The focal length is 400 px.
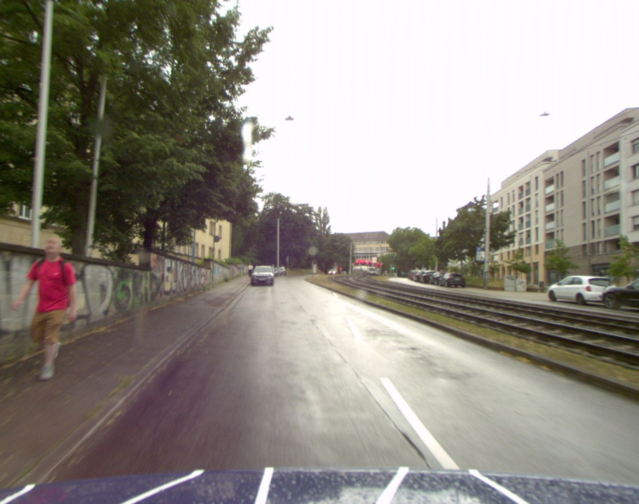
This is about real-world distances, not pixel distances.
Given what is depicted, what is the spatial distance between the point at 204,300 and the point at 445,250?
129ft

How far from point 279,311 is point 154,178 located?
24.5 ft

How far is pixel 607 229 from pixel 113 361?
203ft

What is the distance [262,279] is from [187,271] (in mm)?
14577

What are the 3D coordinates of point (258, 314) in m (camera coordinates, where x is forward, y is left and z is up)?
(13.48, 2.23, -2.16)

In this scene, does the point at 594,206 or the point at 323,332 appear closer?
the point at 323,332

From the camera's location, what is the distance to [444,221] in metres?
57.8

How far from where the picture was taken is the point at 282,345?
8249 millimetres

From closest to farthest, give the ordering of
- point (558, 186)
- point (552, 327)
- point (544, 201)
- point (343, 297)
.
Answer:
point (552, 327)
point (343, 297)
point (558, 186)
point (544, 201)

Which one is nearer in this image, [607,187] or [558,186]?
[607,187]

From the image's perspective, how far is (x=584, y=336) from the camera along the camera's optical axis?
34.0 ft

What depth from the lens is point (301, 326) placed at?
10856 millimetres

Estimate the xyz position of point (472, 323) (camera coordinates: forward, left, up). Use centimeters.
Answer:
(1249, -442, -215)

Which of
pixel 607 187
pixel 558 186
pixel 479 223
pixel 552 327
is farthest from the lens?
pixel 558 186

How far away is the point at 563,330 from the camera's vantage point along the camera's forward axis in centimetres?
1095

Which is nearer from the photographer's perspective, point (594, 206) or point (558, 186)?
point (594, 206)

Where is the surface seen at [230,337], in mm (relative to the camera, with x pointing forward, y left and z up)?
(8906, 2114, -1979)

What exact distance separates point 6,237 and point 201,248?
104 feet

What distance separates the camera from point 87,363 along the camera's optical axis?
18.3 ft

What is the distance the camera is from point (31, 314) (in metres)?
4.48

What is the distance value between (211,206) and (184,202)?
1045 millimetres

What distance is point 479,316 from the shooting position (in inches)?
579

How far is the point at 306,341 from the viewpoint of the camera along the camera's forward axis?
8782 mm
